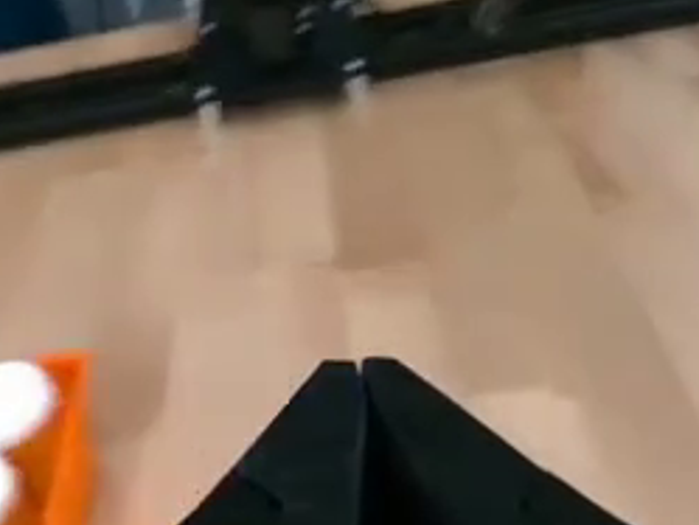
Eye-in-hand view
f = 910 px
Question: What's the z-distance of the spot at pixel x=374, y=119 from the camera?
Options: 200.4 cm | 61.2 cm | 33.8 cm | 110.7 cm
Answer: 61.2 cm

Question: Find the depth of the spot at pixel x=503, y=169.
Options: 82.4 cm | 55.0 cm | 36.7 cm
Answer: 55.0 cm

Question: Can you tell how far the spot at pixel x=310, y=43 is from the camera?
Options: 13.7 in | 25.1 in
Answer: 25.1 in

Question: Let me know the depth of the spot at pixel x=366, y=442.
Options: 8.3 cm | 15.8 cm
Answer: 8.3 cm

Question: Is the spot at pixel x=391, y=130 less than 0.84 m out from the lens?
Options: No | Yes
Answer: Yes

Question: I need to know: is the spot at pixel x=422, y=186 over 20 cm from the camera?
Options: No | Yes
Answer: Yes

